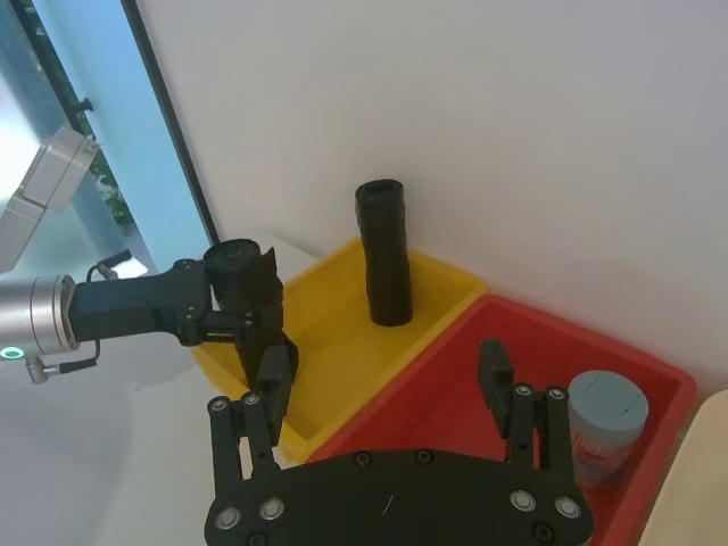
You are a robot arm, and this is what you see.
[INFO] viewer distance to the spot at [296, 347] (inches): 17.8
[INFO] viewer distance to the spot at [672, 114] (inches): 10.4
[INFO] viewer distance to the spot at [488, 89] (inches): 13.4
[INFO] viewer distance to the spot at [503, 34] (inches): 12.2
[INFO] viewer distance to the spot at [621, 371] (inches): 13.7
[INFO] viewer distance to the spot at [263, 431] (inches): 5.5
